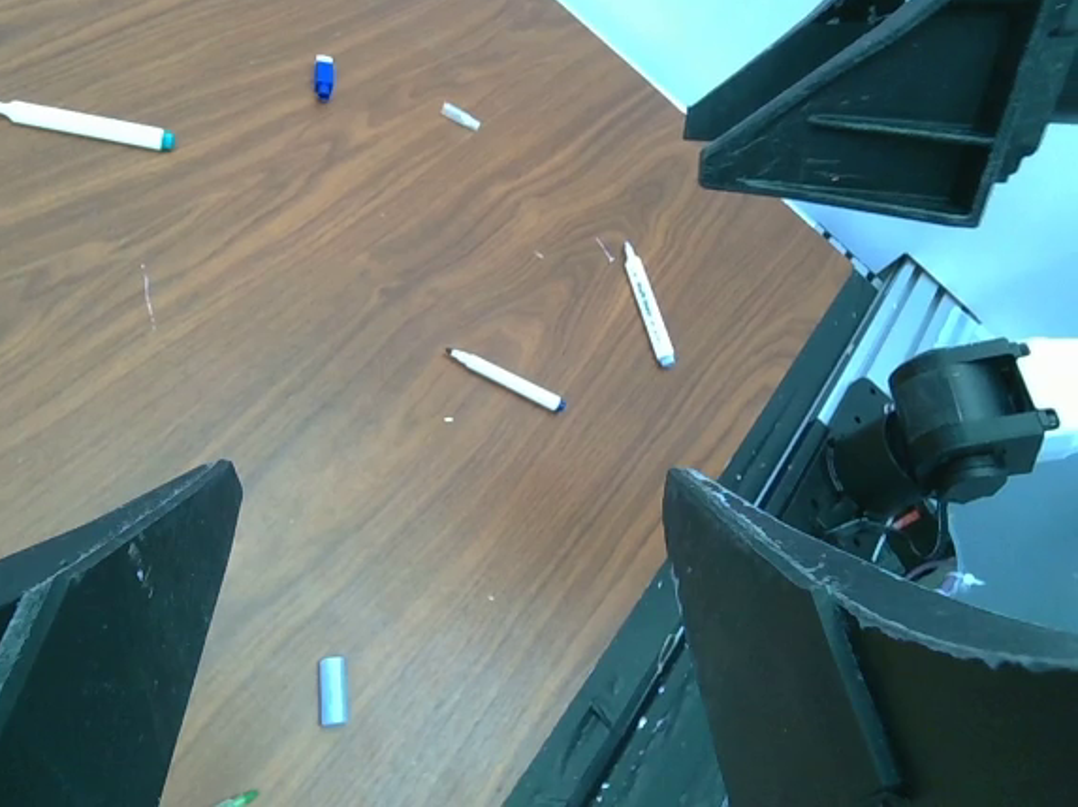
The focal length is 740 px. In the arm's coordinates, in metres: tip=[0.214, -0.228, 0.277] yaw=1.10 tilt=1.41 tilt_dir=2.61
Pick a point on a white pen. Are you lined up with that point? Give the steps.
White pen: at (473, 363)
Where the gripper would land if lowered straight down: (293, 679)
Error right in the image ≈ 0.090 m
Error up in the image ≈ 0.196 m
Image right, in the arm's axes = (cos(yaw), sin(yaw)) = (cos(1.10), sin(1.10)) = (0.454, 0.891)
Image up, in the arm's axes = (-sin(yaw), cos(yaw)) = (-0.891, 0.454)
Move = error right × image right + error up × image up = 0.090 × (0.454, 0.891) + 0.196 × (-0.891, 0.454) = (-0.134, 0.169) m
New position = tip + move = (0.214, -0.228) + (-0.134, 0.169) = (0.080, -0.059) m
Length of the move = √((-0.134)² + 0.169²) = 0.216 m
Lined up (within 0.02 m)? 0.216 ≥ 0.02, so no
